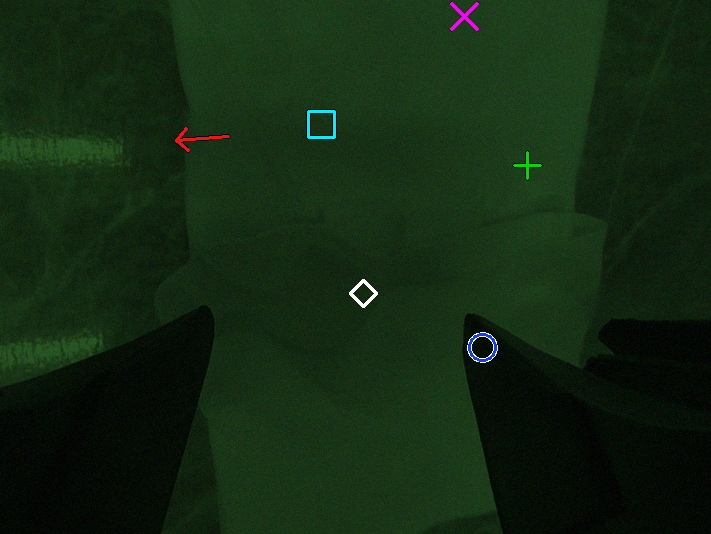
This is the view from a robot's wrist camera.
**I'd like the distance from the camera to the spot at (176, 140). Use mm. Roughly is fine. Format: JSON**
{"answer_mm": 186}

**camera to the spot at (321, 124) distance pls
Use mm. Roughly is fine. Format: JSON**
{"answer_mm": 209}

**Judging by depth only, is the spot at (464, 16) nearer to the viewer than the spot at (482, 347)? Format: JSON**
{"answer": false}

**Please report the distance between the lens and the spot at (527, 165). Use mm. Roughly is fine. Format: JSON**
{"answer_mm": 261}

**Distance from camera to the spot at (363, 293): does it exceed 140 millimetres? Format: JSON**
{"answer": true}

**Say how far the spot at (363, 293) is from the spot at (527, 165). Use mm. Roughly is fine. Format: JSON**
{"answer_mm": 127}

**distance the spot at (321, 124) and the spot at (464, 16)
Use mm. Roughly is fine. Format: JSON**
{"answer_mm": 97}

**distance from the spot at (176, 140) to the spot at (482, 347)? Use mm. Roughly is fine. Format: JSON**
{"answer_mm": 151}

